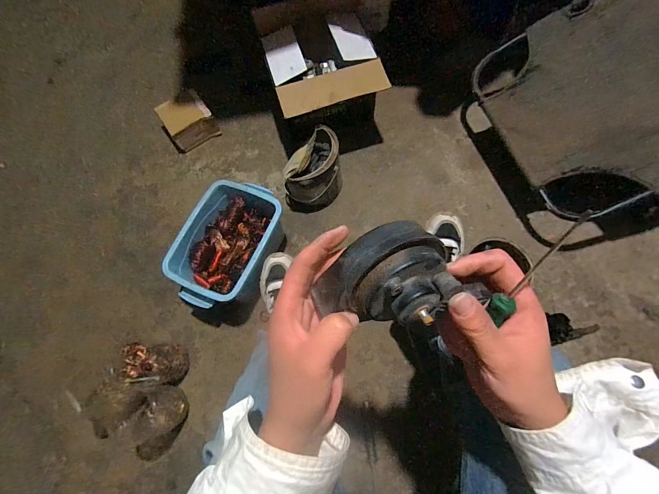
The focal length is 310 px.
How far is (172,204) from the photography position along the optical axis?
92.5 centimetres

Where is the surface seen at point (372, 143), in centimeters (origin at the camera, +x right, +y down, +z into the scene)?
(13.2, -31.5, 94.9)

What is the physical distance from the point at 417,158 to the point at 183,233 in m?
0.663

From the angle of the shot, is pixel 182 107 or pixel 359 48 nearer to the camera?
pixel 359 48

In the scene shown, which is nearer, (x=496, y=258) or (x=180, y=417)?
(x=496, y=258)

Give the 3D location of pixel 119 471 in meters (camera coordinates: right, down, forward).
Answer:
(-0.465, 0.497, 0.697)

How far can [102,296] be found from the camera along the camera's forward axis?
85.5 centimetres

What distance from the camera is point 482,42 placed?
87.2cm

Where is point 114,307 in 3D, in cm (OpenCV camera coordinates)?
(-57.4, 16.2, 83.9)

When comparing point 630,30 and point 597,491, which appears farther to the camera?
point 630,30

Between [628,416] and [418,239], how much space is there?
270 mm

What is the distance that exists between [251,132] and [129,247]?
497mm

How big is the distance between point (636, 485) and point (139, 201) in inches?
43.10

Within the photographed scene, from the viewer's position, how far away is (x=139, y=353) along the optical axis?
675 mm

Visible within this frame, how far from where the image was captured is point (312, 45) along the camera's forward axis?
818 millimetres

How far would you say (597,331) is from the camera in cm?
73.3

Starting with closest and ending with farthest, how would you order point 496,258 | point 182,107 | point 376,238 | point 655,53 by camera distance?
point 376,238
point 496,258
point 655,53
point 182,107

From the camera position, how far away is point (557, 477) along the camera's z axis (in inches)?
9.14

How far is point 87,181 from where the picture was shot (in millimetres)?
973

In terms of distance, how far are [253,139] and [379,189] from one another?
42.5 cm

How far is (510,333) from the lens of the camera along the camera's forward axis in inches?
8.81

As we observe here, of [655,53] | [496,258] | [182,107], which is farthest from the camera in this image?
[182,107]

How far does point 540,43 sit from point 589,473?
2.947 feet
